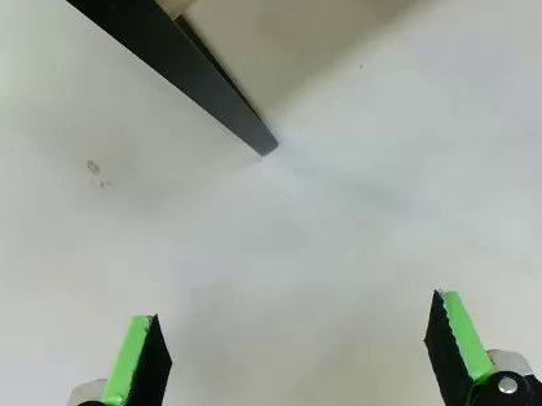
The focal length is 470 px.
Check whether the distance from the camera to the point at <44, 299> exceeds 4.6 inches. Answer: yes
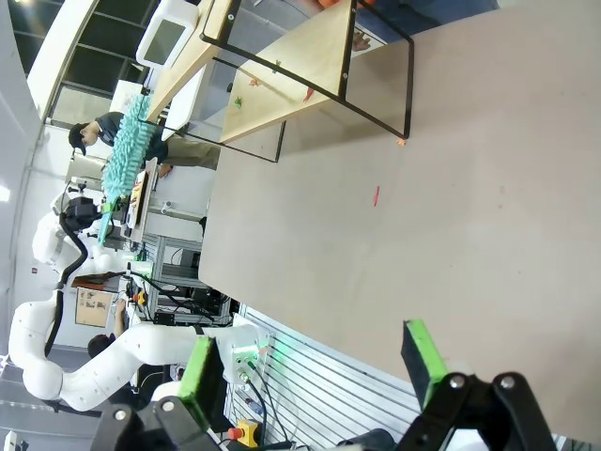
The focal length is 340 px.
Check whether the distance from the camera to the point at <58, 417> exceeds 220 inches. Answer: no
